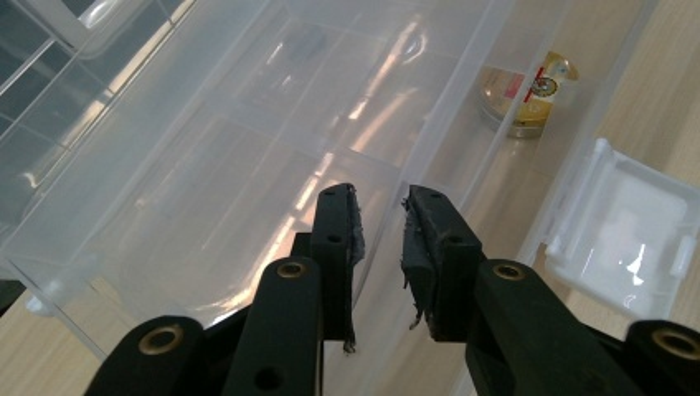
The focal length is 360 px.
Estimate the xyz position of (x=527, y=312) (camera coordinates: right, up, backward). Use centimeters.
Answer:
(3.1, -2.0, -6.2)

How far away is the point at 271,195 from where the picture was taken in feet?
0.98

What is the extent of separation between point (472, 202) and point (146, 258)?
0.878 feet

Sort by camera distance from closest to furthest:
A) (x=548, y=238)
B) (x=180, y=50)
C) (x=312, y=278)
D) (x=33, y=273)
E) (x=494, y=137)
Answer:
(x=312, y=278), (x=548, y=238), (x=494, y=137), (x=33, y=273), (x=180, y=50)

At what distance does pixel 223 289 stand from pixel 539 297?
0.836 ft

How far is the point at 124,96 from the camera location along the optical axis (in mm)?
337

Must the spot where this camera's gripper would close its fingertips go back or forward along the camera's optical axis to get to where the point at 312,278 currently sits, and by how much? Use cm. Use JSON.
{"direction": "back", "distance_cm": 4.2}

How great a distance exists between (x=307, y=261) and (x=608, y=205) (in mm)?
159

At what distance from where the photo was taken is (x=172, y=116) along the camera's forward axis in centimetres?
33.7

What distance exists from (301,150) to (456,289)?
24.7 cm

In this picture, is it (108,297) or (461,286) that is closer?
(461,286)

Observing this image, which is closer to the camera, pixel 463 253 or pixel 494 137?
pixel 463 253

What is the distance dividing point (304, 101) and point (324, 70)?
3.7 cm

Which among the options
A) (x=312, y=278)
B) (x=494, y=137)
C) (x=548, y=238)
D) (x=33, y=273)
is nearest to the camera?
(x=312, y=278)

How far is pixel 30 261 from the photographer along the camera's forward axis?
0.30 metres

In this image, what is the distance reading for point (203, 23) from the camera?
1.176ft

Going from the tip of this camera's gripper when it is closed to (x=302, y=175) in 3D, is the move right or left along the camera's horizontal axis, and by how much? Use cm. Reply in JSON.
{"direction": "left", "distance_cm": 4.9}

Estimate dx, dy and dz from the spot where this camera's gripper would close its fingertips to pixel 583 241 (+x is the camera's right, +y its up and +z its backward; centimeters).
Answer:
(9.6, -1.2, -4.7)

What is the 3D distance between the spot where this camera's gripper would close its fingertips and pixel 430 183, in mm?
178

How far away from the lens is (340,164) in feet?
0.98

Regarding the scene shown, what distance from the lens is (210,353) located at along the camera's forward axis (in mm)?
63

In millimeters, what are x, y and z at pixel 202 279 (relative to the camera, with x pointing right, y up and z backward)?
(-117, -64, -283)

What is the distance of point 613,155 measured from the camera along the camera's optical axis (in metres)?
0.17

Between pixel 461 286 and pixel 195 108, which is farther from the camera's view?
pixel 195 108

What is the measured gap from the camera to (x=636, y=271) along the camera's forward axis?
15.8 centimetres

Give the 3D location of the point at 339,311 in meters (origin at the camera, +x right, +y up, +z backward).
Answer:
(-0.003, -0.026, -0.082)

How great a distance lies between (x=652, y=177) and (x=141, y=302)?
13.60 inches
